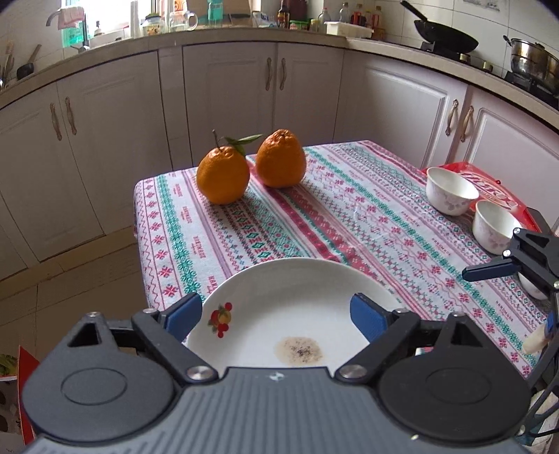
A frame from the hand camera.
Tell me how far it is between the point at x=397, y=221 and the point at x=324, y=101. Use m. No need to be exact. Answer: Best guess: 0.99 m.
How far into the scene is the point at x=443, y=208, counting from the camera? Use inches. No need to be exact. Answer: Depth: 15 in.
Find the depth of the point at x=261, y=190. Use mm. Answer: Looks like 412 mm.
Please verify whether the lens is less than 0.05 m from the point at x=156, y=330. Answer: No.
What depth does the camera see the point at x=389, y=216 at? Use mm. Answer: Roughly 382 mm.
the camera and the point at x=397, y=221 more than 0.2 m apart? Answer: Yes.
